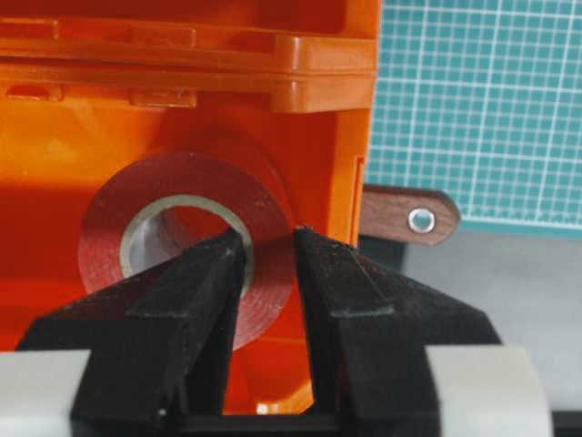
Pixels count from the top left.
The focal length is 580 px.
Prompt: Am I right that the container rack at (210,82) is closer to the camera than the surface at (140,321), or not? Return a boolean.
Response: false

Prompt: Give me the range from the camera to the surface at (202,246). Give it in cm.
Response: 14.0

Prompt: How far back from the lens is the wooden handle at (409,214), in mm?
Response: 259

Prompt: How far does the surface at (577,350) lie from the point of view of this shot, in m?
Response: 0.485

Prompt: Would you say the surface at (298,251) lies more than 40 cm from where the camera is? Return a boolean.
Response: false

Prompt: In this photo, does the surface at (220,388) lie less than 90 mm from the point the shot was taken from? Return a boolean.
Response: false

